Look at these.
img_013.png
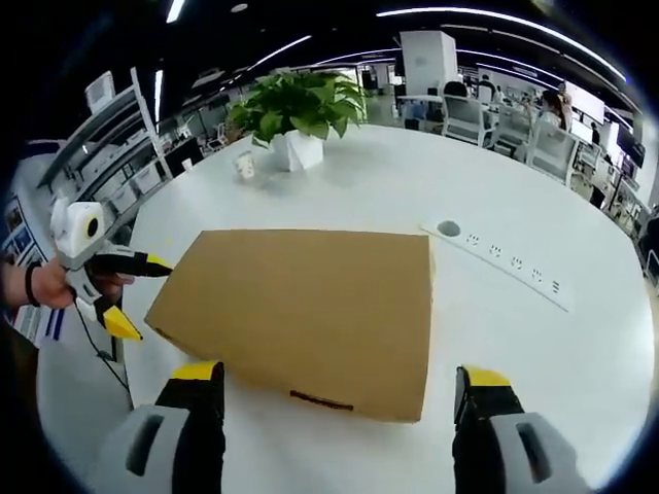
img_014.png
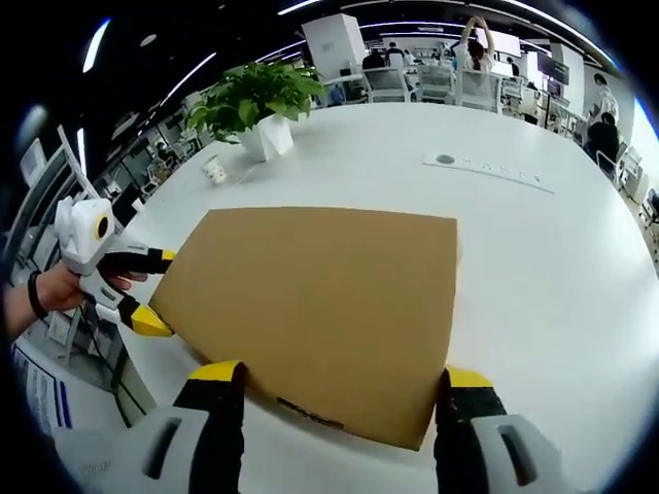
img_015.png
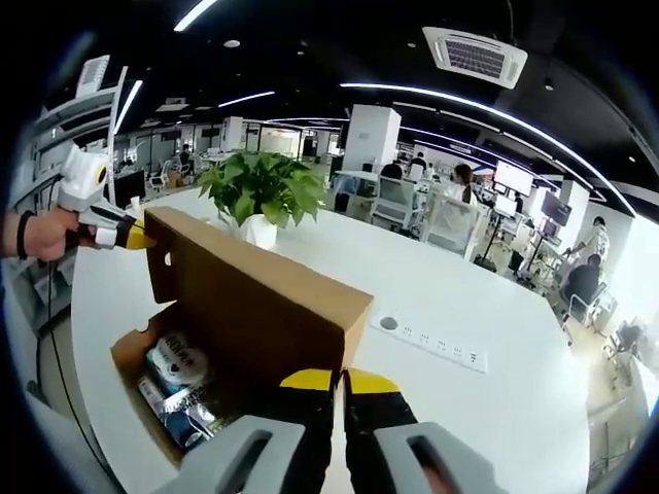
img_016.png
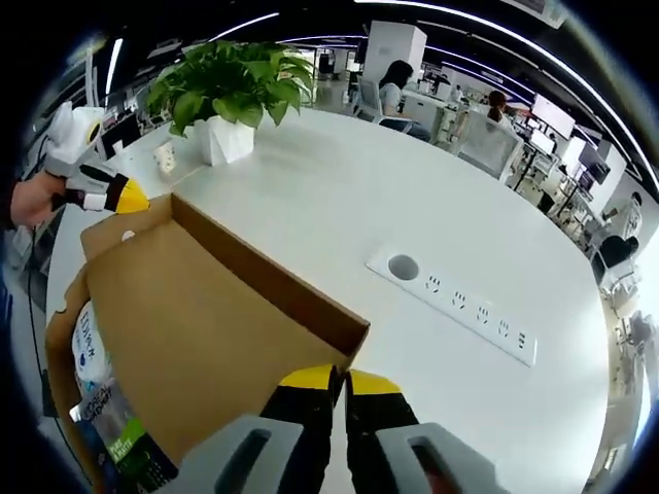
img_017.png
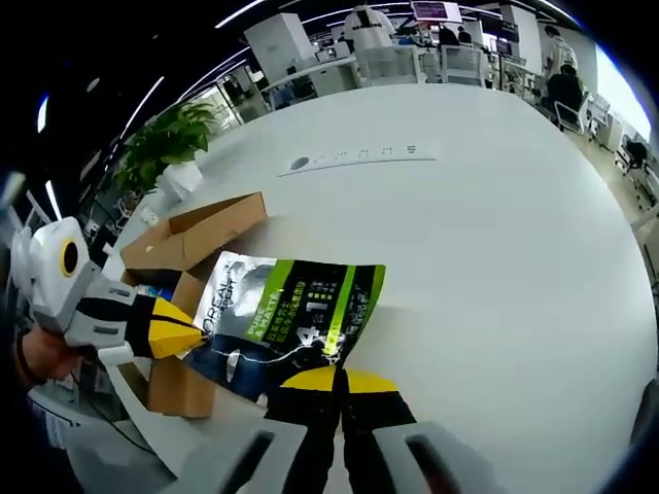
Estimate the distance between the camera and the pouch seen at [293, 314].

14.5 cm.

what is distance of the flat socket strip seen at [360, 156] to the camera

34.1 cm.

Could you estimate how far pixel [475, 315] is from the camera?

16.3 cm.

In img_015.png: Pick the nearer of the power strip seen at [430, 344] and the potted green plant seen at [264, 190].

The power strip.

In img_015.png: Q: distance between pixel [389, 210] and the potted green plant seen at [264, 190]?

213.5 cm.

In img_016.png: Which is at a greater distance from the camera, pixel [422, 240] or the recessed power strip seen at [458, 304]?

Pixel [422, 240].

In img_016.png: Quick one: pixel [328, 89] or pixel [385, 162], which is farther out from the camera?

Pixel [328, 89].

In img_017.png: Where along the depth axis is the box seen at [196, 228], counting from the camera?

18.0 cm.

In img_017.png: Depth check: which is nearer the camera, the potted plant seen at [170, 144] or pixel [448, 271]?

Pixel [448, 271].

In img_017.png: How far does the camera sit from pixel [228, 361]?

13.5 cm.

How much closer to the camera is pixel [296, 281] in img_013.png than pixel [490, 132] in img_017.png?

11.9 cm.

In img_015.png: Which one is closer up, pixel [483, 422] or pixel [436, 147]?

Pixel [483, 422].

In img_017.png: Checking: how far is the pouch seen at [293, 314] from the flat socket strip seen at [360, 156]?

30.4 cm.

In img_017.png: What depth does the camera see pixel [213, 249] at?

21.0 cm.

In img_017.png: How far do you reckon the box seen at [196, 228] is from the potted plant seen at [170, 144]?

50.0 cm.

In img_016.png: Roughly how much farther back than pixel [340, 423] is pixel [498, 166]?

110.5 cm.

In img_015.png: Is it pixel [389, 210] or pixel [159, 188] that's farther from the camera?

Pixel [159, 188].

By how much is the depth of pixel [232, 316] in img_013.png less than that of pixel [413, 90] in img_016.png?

300.5 cm.

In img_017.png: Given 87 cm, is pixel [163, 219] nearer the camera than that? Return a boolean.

True

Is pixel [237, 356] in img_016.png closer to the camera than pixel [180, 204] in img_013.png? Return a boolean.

True

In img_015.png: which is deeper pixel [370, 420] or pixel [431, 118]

Pixel [431, 118].

